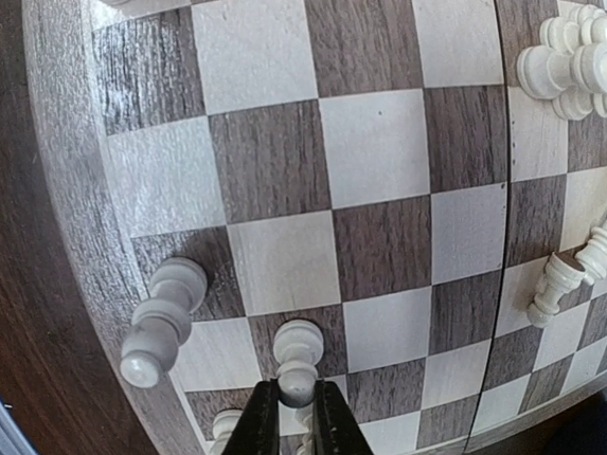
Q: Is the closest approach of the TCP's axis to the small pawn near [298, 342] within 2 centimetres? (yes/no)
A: Yes.
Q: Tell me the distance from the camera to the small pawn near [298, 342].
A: Somewhere near 10 centimetres.
